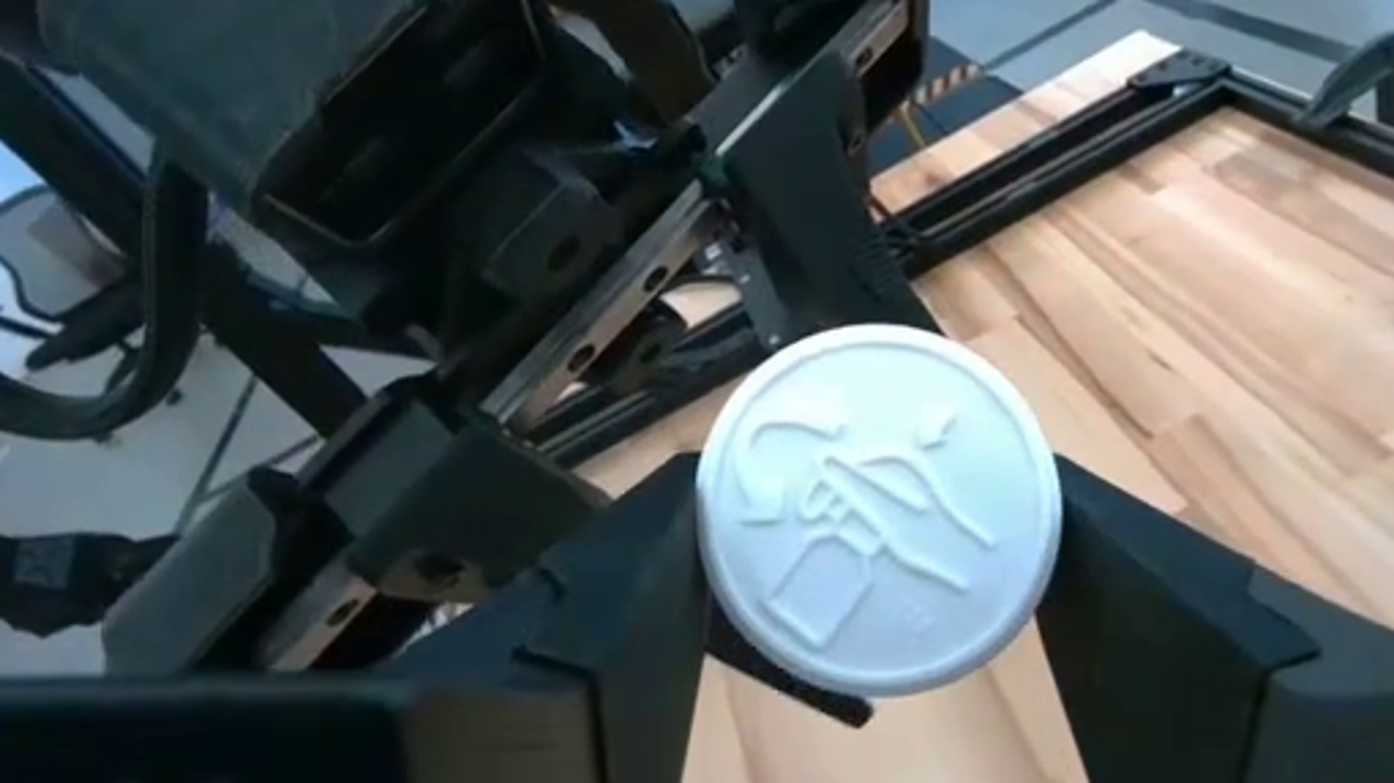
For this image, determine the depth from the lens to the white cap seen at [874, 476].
9.0 centimeters, roughly.
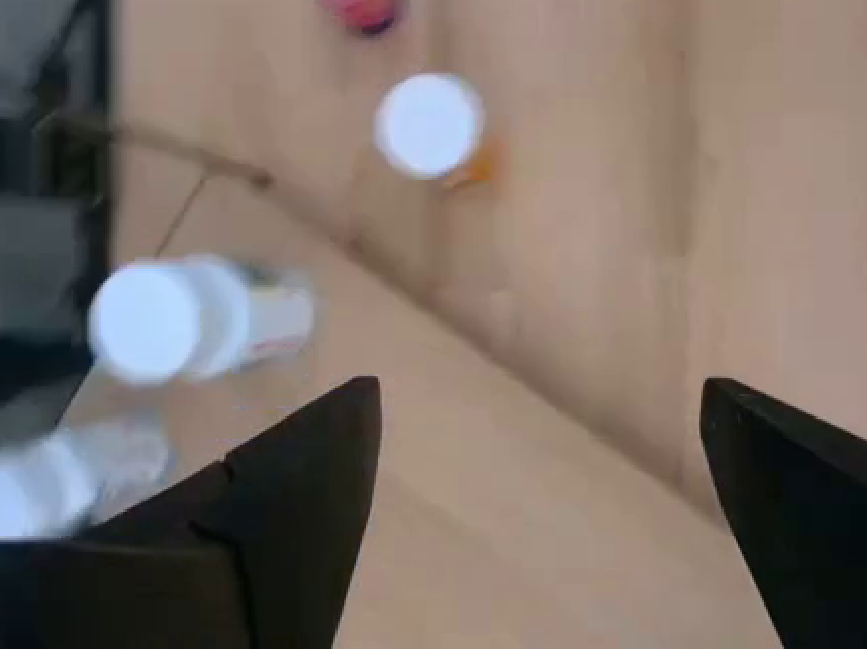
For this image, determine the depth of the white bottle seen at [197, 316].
22.9 centimeters, roughly.
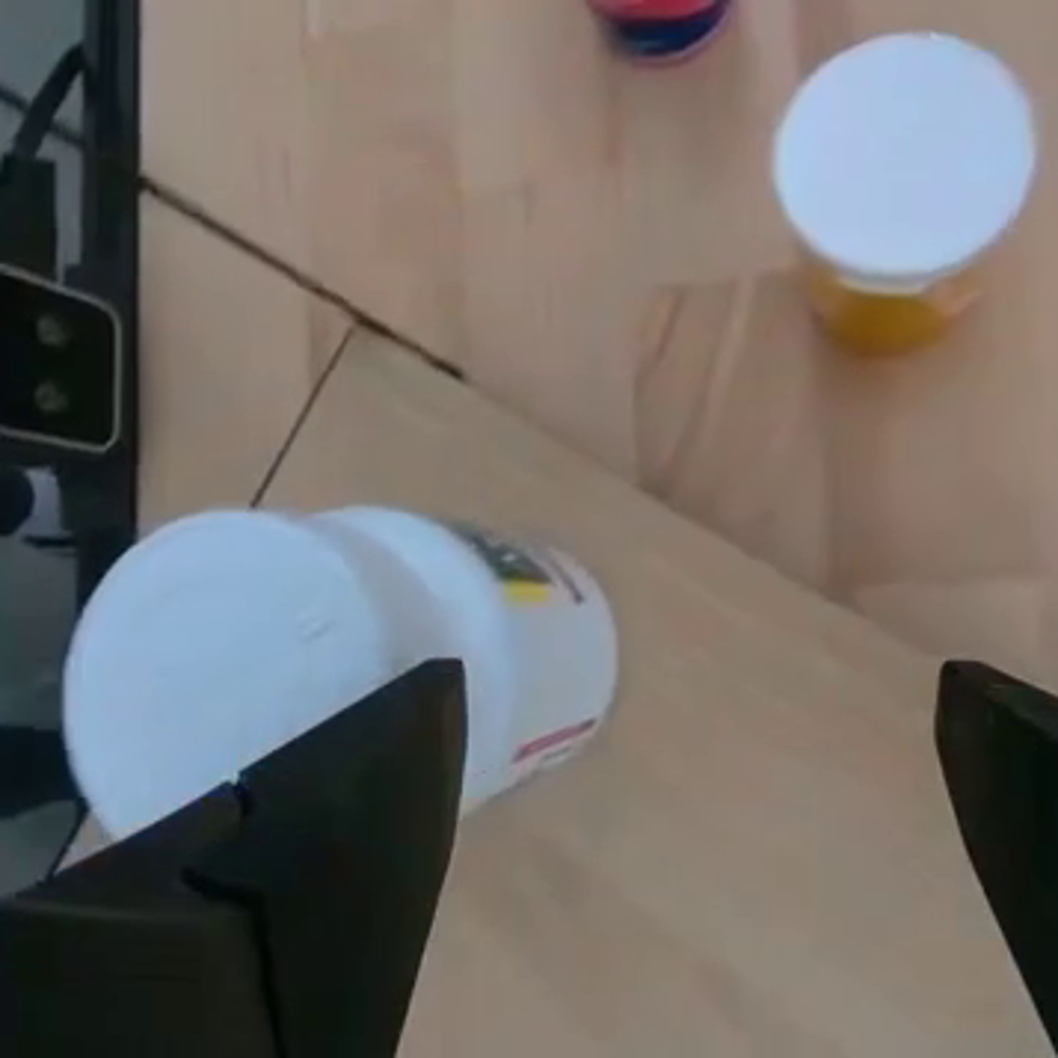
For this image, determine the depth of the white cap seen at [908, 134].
16.8 centimeters, roughly.
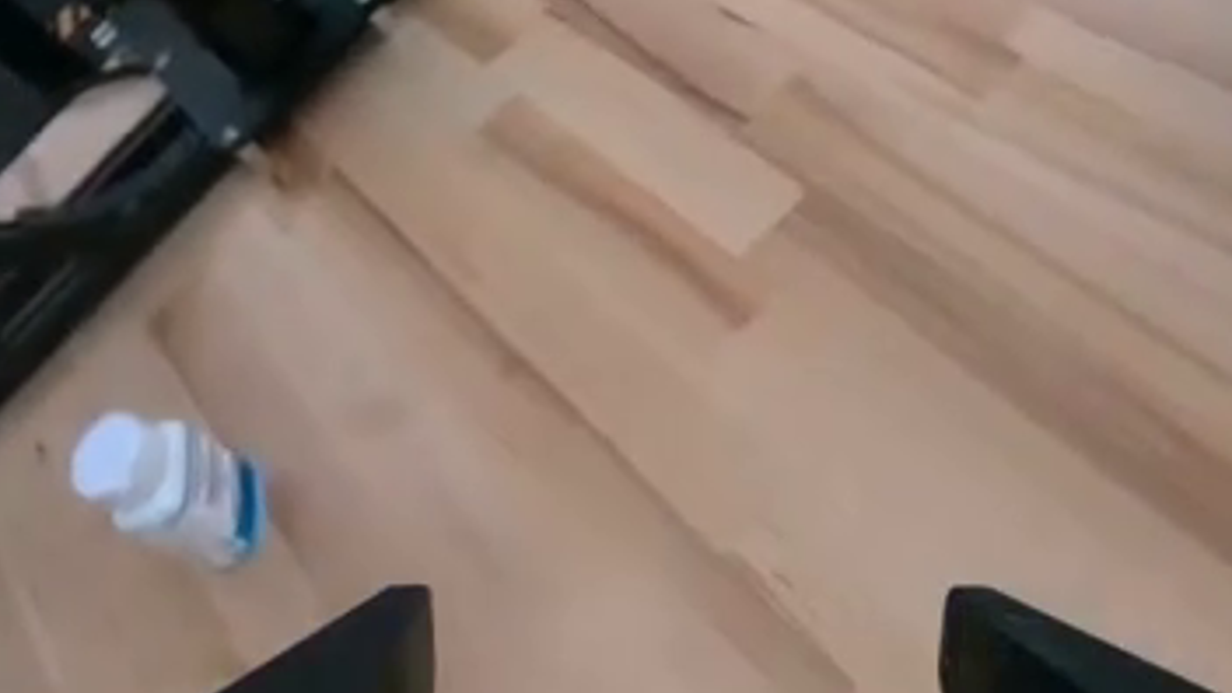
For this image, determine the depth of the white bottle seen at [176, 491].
48.7 centimeters, roughly.
